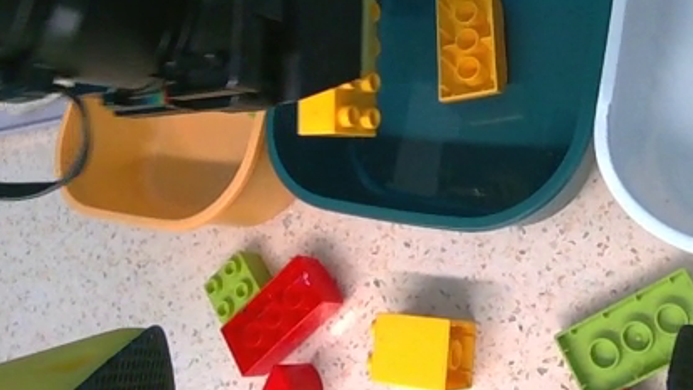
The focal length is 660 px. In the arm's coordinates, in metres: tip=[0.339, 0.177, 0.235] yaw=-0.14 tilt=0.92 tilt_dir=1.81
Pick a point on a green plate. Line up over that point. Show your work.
Green plate: at (633, 333)
Going straight down, the gripper lands at: (646, 367)
Offset right in the image: about -0.004 m
Offset up in the image: about 0.014 m
Image right, in the arm's axes = (cos(yaw), sin(yaw)) = (cos(-0.14), sin(-0.14)) = (0.990, -0.140)
Image up, in the arm's axes = (-sin(yaw), cos(yaw)) = (0.140, 0.990)
Move = offset right * image right + offset up * image up = -0.004 * (0.990, -0.140) + 0.014 * (0.140, 0.990) = (-0.002, 0.014) m
Goal = tip + move = (0.339, 0.177) + (-0.002, 0.014) = (0.337, 0.191) m
Distance to move = sqrt((-0.002)^2 + 0.014^2) = 0.014 m
Lined up before the move (within 0.02 m)? 0.014 < 0.02, so yes
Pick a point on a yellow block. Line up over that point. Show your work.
Yellow block: at (422, 354)
Going straight down, the gripper lands at: (646, 367)
Offset right in the image: about -0.093 m
Offset up in the image: about 0.007 m
Image right, in the arm's axes = (cos(yaw), sin(yaw)) = (cos(-0.14), sin(-0.14)) = (0.990, -0.140)
Image up, in the arm's axes = (-sin(yaw), cos(yaw)) = (0.140, 0.990)
Move = offset right * image right + offset up * image up = -0.093 * (0.990, -0.140) + 0.007 * (0.140, 0.990) = (-0.091, 0.020) m
Goal = tip + move = (0.339, 0.177) + (-0.091, 0.020) = (0.248, 0.197) m
Distance to move = sqrt((-0.091)^2 + 0.020^2) = 0.093 m
Lined up before the move (within 0.02 m)? 0.093 >= 0.02, so no
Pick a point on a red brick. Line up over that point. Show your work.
Red brick: at (278, 312)
Going straight down, the gripper lands at: (646, 367)
Offset right in the image: about -0.184 m
Offset up in the image: about 0.031 m
Image right, in the arm's axes = (cos(yaw), sin(yaw)) = (cos(-0.14), sin(-0.14)) = (0.990, -0.140)
Image up, in the arm's axes = (-sin(yaw), cos(yaw)) = (0.140, 0.990)
Move = offset right * image right + offset up * image up = -0.184 * (0.990, -0.140) + 0.031 * (0.140, 0.990) = (-0.178, 0.056) m
Goal = tip + move = (0.339, 0.177) + (-0.178, 0.056) = (0.161, 0.233) m
Distance to move = sqrt((-0.178)^2 + 0.056^2) = 0.187 m
Lined up before the move (within 0.02 m)? 0.187 >= 0.02, so no
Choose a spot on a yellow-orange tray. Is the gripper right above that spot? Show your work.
Yellow-orange tray: at (158, 186)
Going straight down, the gripper lands at: (646, 367)
Offset right in the image: about -0.301 m
Offset up in the image: about 0.119 m
Image right, in the arm's axes = (cos(yaw), sin(yaw)) = (cos(-0.14), sin(-0.14)) = (0.990, -0.140)
Image up, in the arm's axes = (-sin(yaw), cos(yaw)) = (0.140, 0.990)
Move = offset right * image right + offset up * image up = -0.301 * (0.990, -0.140) + 0.119 * (0.140, 0.990) = (-0.281, 0.160) m
Goal = tip + move = (0.339, 0.177) + (-0.281, 0.160) = (0.058, 0.337) m
Distance to move = sqrt((-0.281)^2 + 0.160^2) = 0.323 m
Lined up (within 0.02 m)? 0.323 >= 0.02, so no
